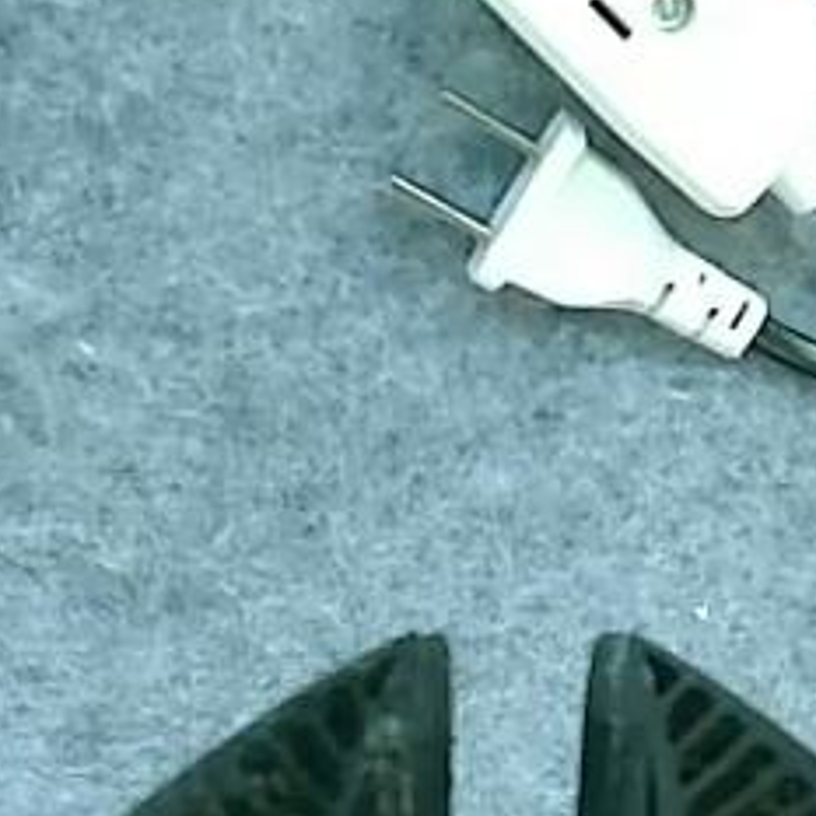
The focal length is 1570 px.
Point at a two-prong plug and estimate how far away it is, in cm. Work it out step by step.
Pixel: (576, 239)
Edge pixels: (531, 292), (632, 185)
Span in the image = √((632 - 531)² + (292 - 185)²) = 147 px
Actual span ≈ 1.9 cm
Distance = focal length × actual span / span in the image = 1570 × 1.9 / 147 = 20.3 cm
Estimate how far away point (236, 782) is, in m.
0.108
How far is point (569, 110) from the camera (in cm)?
21.0
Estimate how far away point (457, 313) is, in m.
0.216
